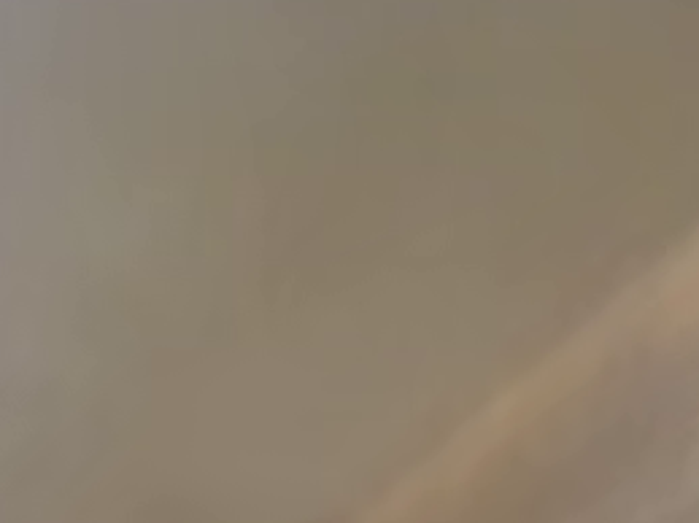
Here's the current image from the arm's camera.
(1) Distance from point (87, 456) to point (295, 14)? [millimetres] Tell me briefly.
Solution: Around 403 mm.
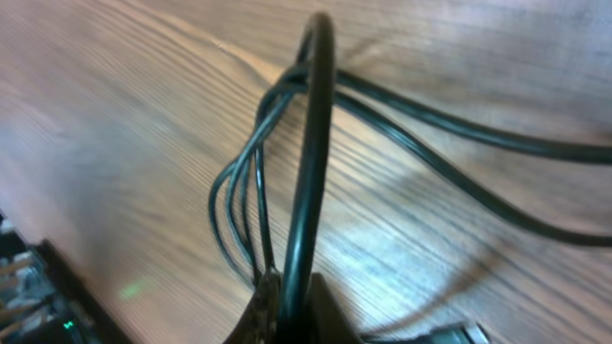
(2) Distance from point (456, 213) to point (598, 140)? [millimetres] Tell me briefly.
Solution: Around 60 mm.
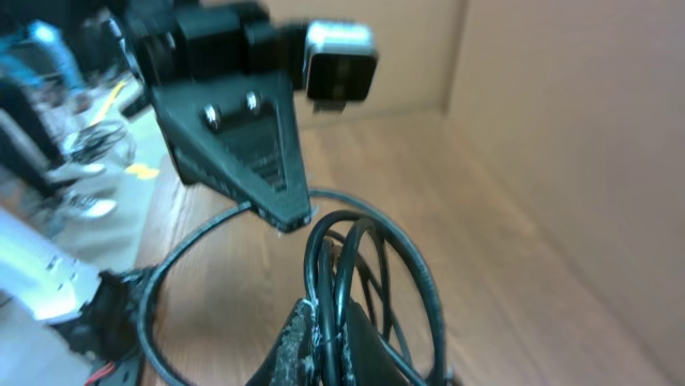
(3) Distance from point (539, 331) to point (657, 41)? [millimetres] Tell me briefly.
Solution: Around 431 mm.
